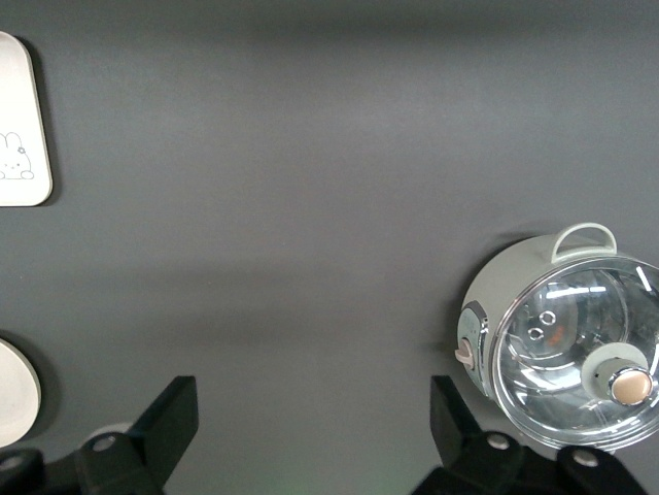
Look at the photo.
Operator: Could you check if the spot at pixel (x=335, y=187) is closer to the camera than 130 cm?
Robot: Yep.
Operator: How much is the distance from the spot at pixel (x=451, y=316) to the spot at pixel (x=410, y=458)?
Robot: 24.9 cm.
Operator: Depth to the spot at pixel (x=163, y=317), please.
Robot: 59.3 cm.
